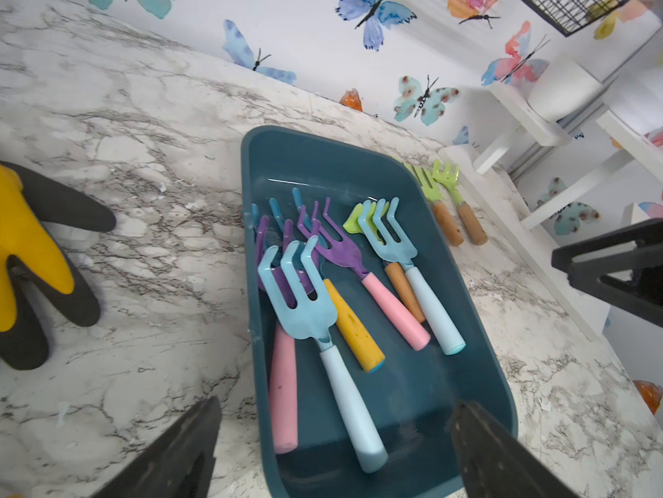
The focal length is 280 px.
Input: If you push the pink handle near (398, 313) sideways from its left side, as seen from the camera, does it move toward the gripper or away from the gripper?
Output: Away from the gripper.
Input: If a right-to-left scan line sweeps across the photo, does it pass the gripper after or before the pink handle?
Output: After.
